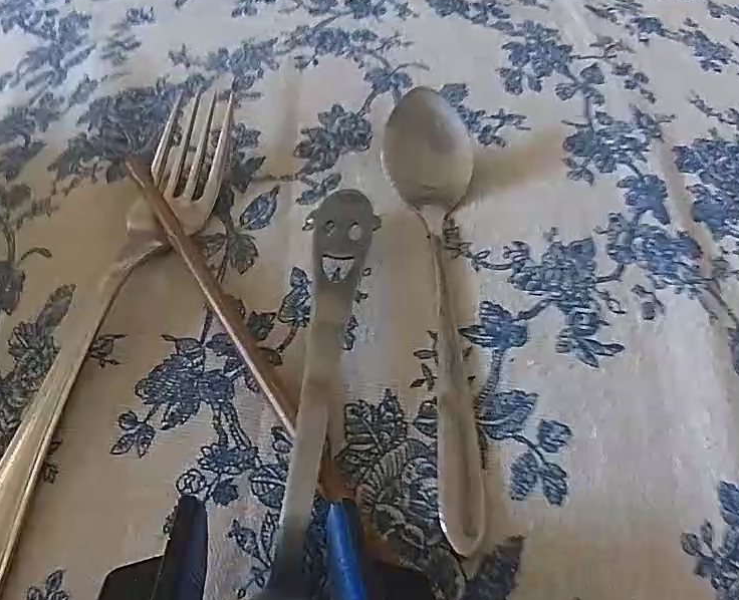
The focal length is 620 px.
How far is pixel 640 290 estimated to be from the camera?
0.174 m

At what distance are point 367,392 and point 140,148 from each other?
0.127 metres

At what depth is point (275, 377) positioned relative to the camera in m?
0.152

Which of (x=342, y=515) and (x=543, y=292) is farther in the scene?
(x=543, y=292)

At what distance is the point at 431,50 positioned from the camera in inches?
9.84

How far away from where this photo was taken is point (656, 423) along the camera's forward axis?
0.147 m

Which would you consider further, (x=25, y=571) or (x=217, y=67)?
(x=217, y=67)

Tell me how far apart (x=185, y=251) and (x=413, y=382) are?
76 mm

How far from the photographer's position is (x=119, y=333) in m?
0.159

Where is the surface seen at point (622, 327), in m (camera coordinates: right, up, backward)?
(0.072, -0.006, -0.165)

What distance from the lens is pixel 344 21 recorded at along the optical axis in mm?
265

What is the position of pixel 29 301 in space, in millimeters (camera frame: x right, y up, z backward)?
(-102, 1, -166)

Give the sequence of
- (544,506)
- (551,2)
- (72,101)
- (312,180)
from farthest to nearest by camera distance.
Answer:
1. (551,2)
2. (72,101)
3. (312,180)
4. (544,506)

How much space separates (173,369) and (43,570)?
0.061 metres

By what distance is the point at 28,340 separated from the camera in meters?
0.158

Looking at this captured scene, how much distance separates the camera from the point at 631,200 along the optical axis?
197 millimetres

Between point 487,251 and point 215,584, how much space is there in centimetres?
11.7

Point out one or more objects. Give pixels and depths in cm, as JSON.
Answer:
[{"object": "blue-flowered cloth", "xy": [722, 290], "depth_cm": 17.6}, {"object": "smiley-handled spoon", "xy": [319, 331], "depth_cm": 16.1}, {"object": "brown chopstick", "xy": [211, 290], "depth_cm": 16.6}, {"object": "metal fork", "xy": [63, 376], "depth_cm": 14.9}, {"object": "plain metal spoon", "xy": [446, 331], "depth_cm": 16.2}]
